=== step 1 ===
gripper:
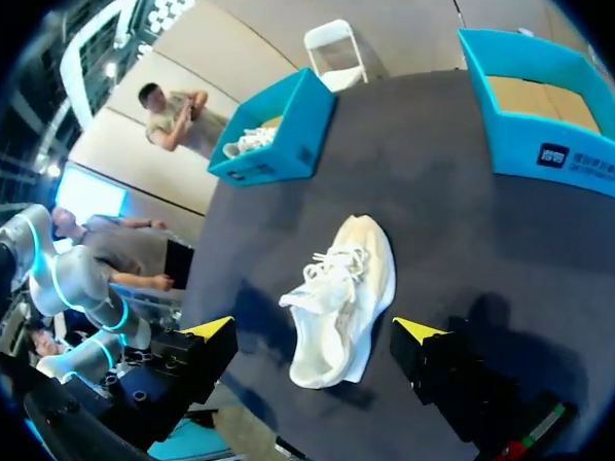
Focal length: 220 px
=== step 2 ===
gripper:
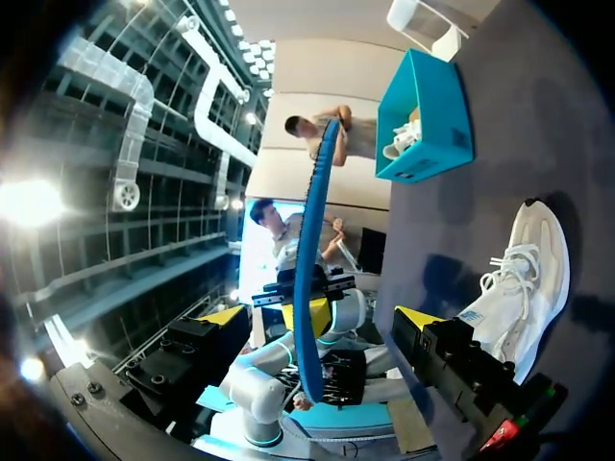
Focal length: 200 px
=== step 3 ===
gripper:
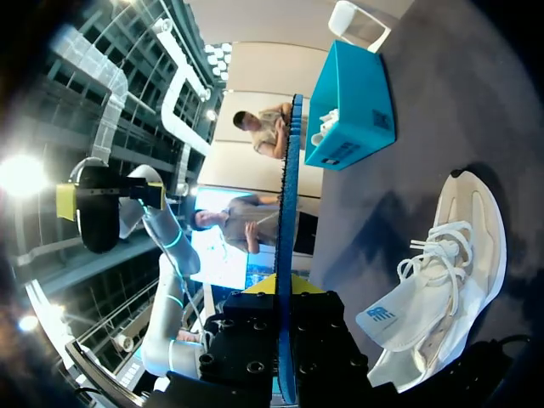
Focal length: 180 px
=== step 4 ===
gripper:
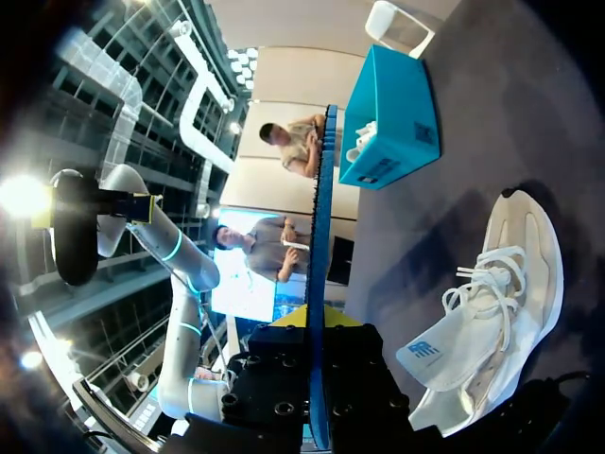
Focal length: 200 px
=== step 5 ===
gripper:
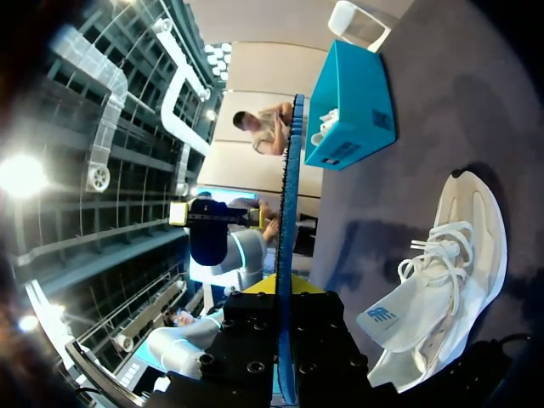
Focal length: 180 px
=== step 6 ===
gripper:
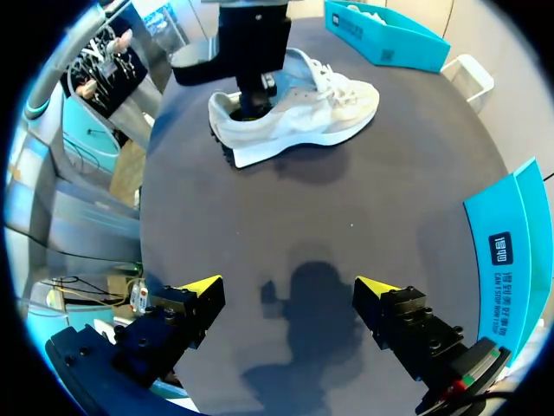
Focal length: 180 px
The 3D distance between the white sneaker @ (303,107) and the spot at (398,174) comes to 18.4 cm.
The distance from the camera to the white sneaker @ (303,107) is 21.0 cm.
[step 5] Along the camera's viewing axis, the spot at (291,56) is 162.0 cm out.
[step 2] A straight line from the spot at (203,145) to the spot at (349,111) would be 483.3 cm long.
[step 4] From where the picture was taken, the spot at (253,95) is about 201.0 cm away.
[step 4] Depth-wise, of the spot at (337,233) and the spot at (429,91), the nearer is the spot at (429,91).
